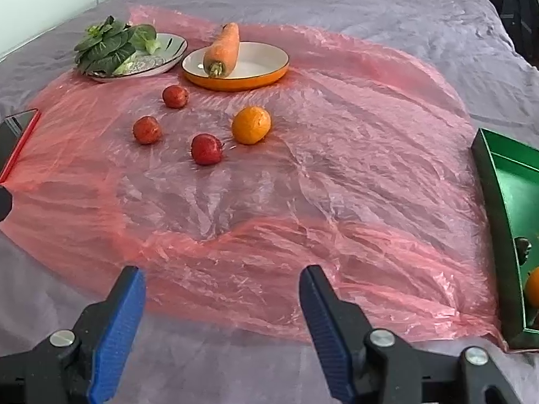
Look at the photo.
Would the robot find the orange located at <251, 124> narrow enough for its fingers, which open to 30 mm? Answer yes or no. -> No.
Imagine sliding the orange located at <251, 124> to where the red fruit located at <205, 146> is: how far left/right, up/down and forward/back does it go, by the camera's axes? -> Left: 49 mm, down: 26 mm, back: 16 mm.
